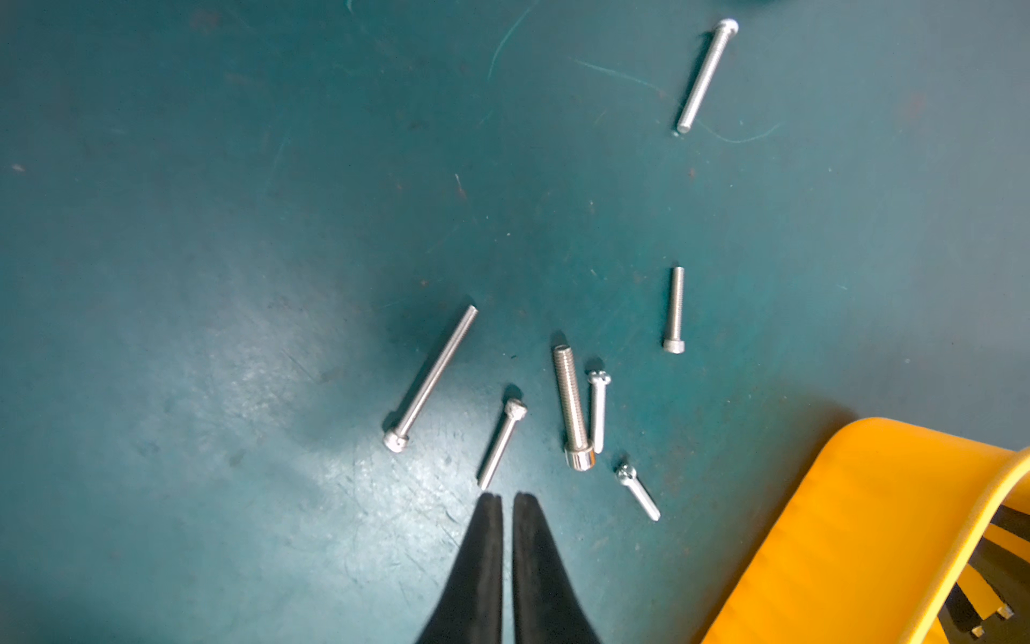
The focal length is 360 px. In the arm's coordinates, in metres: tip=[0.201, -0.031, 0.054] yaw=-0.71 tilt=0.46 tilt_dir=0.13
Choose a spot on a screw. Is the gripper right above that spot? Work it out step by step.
Screw: pixel (581, 457)
Spot straight below the gripper: (473, 437)
Offset right in the picture ~ 0.042 m
Offset up in the picture ~ -0.011 m
Picture right, in the arm's axes = (cos(yaw), sin(yaw)) = (cos(-0.71), sin(-0.71)) = (0.758, -0.652)
Picture up, in the arm's axes = (-sin(yaw), cos(yaw)) = (0.652, 0.758)
Move = offset right * picture right + offset up * picture up = 0.042 * (0.758, -0.652) + (-0.011) * (0.652, 0.758) = (0.025, -0.036) m
Goal = tip + move = (0.201, -0.031) + (0.025, -0.036) = (0.226, -0.067) m
Distance to move = sqrt(0.025**2 + (-0.036)**2) = 0.044 m
Lined up (within 0.02 m)? 0.044 >= 0.02, so no
